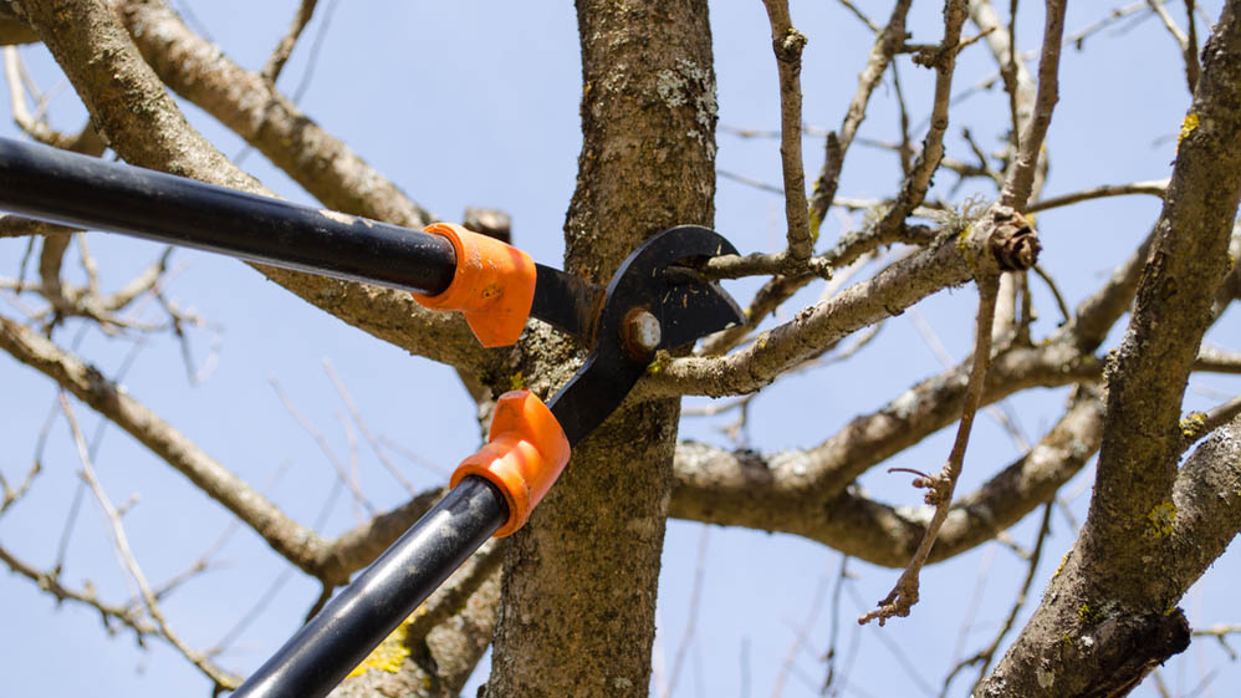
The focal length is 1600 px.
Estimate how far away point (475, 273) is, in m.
0.891
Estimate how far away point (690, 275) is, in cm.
100.3
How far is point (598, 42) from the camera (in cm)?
111.7
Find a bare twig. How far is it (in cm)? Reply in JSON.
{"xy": [950, 468], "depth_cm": 80.7}
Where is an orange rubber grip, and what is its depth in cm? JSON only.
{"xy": [519, 456], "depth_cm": 89.5}
